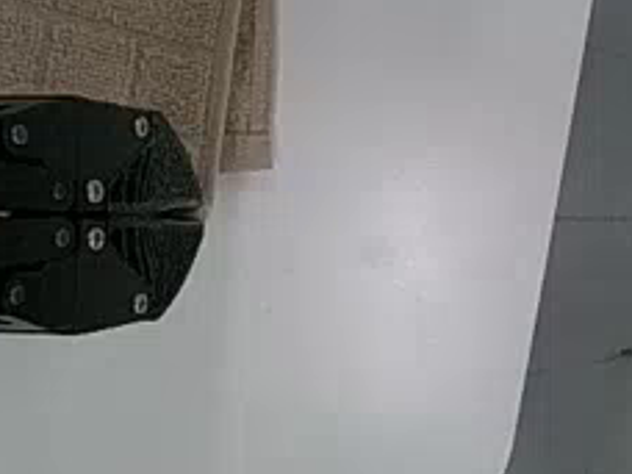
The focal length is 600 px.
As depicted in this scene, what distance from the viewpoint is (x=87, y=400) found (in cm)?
24.7

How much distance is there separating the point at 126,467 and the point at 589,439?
1.798m

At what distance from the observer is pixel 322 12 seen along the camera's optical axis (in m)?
0.246

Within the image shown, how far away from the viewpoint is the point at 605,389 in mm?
1709

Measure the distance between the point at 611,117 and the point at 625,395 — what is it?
882 mm

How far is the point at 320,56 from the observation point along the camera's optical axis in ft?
0.820

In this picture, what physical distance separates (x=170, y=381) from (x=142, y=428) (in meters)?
0.021

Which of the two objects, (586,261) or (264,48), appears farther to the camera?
(586,261)

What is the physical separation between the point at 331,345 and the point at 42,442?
119 mm

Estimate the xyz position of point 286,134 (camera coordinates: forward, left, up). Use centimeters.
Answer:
(25.2, 1.1, 4.3)

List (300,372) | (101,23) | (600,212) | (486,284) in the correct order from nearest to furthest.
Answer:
(101,23)
(300,372)
(486,284)
(600,212)

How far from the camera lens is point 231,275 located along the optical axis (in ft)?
0.847

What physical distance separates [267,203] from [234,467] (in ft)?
0.394

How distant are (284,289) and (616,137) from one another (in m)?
1.469

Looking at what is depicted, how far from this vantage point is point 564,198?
1.436m

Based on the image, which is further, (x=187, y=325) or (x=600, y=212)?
(x=600, y=212)

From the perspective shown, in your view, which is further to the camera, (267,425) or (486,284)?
(486,284)

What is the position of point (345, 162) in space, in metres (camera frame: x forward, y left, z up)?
(0.266, -0.014, 0.033)

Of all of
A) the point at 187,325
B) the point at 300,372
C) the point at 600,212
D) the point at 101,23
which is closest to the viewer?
the point at 101,23

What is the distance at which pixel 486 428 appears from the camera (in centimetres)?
34.3

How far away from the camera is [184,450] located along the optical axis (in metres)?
0.269

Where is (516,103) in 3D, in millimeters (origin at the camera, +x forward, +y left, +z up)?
(297, -104, 69)

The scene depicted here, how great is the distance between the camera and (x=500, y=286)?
12.67 inches
